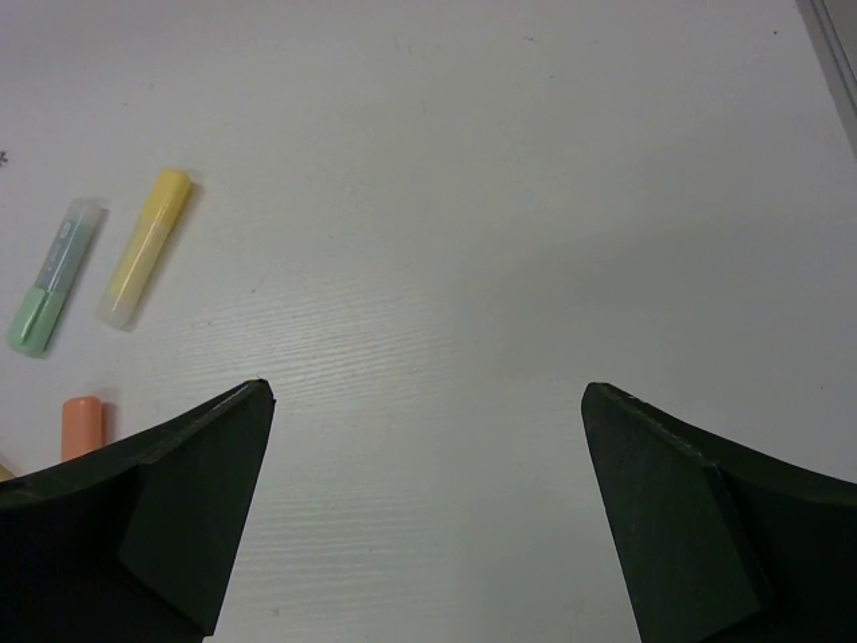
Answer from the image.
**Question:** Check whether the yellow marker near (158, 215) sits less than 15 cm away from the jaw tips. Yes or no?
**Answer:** No.

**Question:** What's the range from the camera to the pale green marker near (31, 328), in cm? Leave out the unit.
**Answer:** 35.5

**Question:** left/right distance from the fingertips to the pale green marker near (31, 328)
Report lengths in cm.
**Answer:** left 26.9

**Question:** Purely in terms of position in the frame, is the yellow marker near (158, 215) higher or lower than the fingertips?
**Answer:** Higher.

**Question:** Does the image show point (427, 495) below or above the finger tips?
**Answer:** Below.

